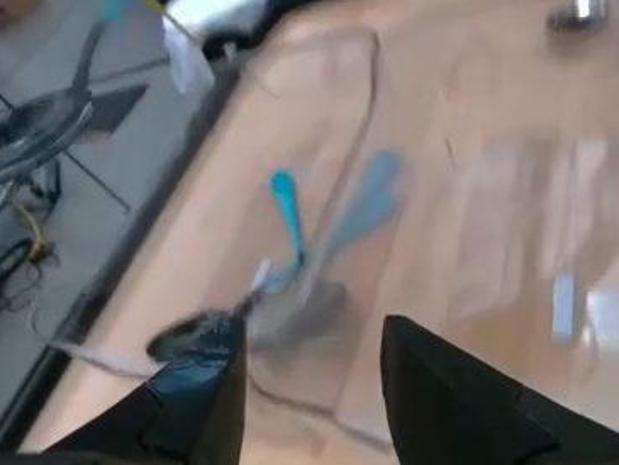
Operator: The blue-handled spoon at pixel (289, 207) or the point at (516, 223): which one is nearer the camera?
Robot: the point at (516, 223)
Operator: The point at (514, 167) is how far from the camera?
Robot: around 38.0 centimetres
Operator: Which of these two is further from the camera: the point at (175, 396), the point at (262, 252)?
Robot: the point at (262, 252)
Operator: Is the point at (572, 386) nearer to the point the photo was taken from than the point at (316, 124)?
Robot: yes
